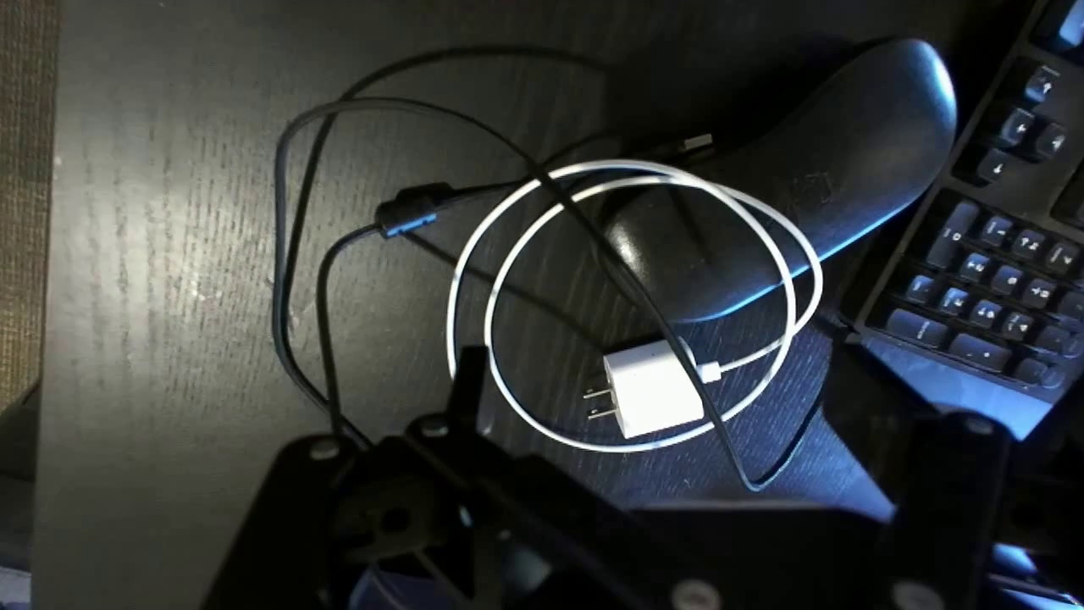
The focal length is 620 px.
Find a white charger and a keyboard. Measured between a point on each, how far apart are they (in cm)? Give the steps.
White charger: pixel (653, 392), depth ~ 31.4 cm
Keyboard: pixel (965, 291), depth ~ 30.9 cm
Difference across the image ~ 16.3 cm
Depth difference = 31.4 - 30.9 = 0.5 cm
Total distance = sqrt(difference across the image**2 + depth difference**2) = sqrt(16.3**2 + 0.5**2) = 16.3 cm
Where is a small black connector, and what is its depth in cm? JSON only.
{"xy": [408, 213], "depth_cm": 27.3}
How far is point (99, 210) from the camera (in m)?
0.278
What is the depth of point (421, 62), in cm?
27.2
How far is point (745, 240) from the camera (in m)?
0.268
